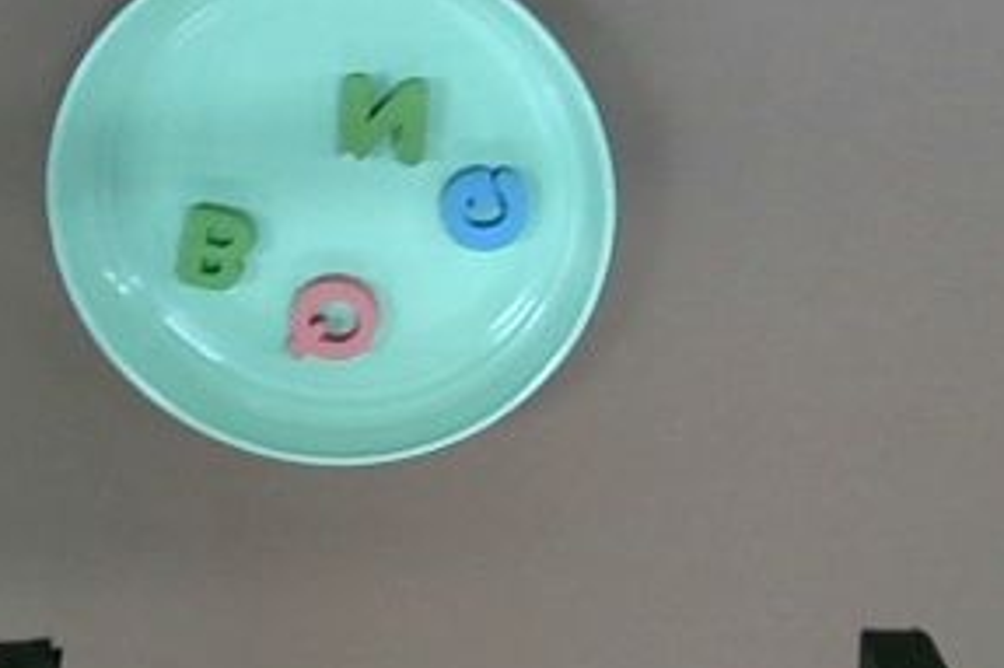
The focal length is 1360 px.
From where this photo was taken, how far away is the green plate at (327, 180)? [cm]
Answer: Somewhere near 49.6 cm.
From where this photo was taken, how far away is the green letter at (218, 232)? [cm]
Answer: Somewhere near 49.9 cm.
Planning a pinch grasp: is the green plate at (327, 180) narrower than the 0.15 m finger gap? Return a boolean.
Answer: false
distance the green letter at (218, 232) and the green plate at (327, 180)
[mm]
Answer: Around 45 mm.
